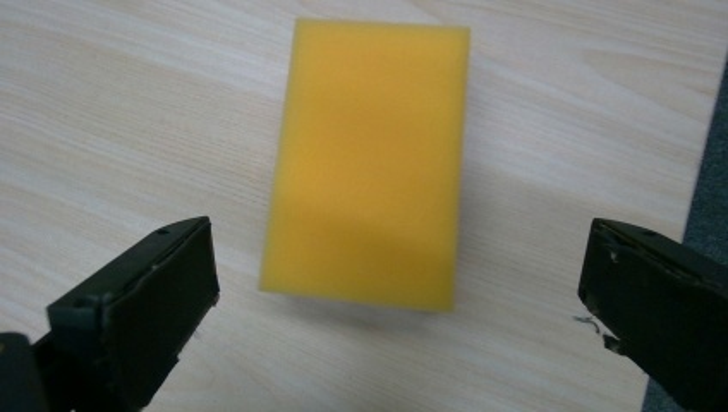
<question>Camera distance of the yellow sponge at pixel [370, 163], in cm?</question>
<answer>13.5 cm</answer>
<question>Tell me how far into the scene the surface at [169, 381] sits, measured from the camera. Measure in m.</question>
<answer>0.160 m</answer>
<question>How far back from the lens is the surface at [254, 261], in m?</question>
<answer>0.166 m</answer>
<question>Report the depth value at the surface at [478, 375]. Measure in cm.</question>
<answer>15.2 cm</answer>
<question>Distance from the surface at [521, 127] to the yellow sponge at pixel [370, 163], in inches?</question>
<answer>3.1 in</answer>
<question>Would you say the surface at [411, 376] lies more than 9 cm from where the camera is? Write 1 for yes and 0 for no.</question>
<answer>1</answer>
